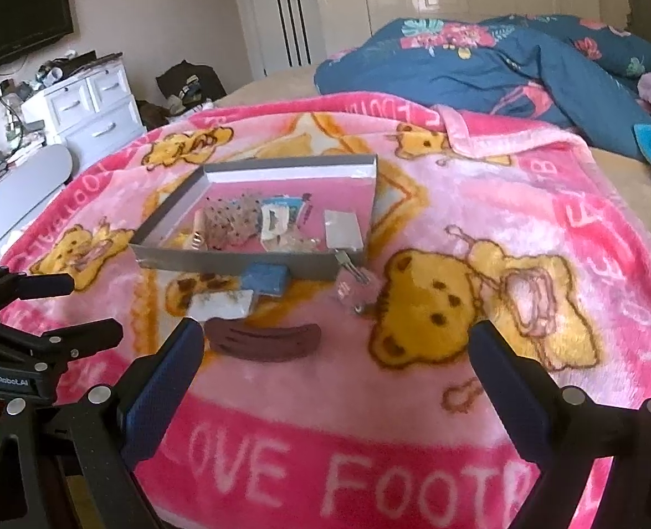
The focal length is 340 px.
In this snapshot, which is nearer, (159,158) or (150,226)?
(150,226)

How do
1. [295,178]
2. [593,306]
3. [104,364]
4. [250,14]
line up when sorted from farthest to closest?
[250,14]
[295,178]
[104,364]
[593,306]

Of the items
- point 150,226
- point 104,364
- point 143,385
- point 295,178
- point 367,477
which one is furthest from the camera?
point 295,178

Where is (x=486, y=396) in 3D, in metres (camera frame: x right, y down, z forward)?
(0.113, 0.098, 0.212)

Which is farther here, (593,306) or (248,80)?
(248,80)

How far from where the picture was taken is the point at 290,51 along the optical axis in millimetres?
2989

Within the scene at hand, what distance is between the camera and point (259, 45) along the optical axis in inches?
117.64

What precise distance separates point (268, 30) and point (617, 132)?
11.284 ft

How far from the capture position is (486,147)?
1.607 ft

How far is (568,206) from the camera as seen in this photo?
0.333 metres

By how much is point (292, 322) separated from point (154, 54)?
8.136 feet

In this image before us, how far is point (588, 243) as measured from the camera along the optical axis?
306mm

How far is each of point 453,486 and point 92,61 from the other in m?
1.983

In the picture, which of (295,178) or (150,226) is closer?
(150,226)

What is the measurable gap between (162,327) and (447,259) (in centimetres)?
30.1

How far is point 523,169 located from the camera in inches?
17.76

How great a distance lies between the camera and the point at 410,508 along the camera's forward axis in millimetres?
173

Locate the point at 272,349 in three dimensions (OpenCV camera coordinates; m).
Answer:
(-0.044, 0.071, 0.278)

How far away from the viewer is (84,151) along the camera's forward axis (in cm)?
121.3

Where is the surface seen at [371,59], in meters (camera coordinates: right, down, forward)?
(0.103, -0.466, 0.671)

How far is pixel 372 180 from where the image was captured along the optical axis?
48.8 centimetres

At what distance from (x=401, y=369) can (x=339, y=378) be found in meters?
0.048

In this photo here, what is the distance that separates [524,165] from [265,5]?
3.414 m
